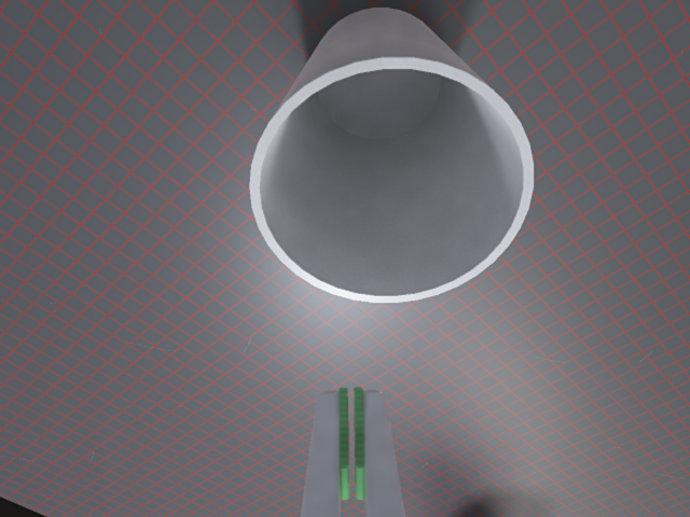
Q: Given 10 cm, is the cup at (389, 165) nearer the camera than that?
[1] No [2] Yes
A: 1
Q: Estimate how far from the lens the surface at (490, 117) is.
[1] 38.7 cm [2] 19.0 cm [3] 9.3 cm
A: 2
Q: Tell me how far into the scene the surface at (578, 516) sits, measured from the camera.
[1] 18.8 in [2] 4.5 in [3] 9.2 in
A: 1
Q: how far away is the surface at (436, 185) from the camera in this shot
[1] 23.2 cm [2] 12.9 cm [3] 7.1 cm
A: 1
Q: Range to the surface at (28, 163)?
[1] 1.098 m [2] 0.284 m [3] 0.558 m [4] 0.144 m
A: 2
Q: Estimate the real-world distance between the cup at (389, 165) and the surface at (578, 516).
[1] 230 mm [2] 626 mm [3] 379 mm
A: 3
